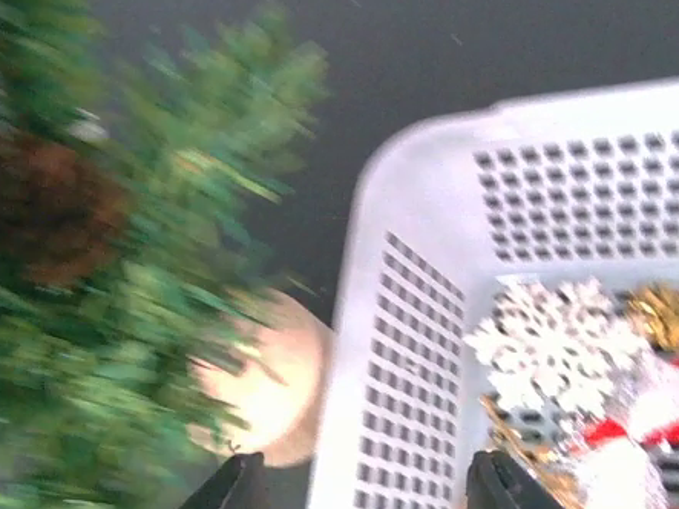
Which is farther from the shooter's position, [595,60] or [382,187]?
[595,60]

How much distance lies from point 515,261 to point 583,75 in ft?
0.472

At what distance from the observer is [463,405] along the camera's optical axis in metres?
0.311

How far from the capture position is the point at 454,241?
31.6 cm

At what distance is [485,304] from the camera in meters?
0.334

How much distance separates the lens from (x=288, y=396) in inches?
12.11

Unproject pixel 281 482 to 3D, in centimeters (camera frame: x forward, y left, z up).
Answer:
(34.3, 3.4, -13.2)

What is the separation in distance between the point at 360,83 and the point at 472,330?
0.220m

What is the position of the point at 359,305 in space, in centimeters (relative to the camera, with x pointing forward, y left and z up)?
(25.7, -0.9, -2.2)

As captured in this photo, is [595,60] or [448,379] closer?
[448,379]

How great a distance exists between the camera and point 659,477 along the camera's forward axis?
25.4 cm

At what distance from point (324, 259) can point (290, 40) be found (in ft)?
0.702

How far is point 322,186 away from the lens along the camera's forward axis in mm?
426

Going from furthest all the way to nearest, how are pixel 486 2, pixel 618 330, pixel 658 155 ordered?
pixel 486 2 > pixel 618 330 > pixel 658 155

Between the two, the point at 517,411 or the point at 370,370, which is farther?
the point at 517,411

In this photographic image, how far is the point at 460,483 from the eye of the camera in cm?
29.8

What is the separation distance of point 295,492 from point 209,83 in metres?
0.247

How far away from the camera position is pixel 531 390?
293 millimetres

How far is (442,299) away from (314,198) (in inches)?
5.79

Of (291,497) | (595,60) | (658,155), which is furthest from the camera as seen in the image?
(595,60)

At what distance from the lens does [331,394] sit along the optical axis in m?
0.242

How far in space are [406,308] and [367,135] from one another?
0.607 feet

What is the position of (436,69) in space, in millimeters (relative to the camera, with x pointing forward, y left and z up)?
(434, -70, 132)
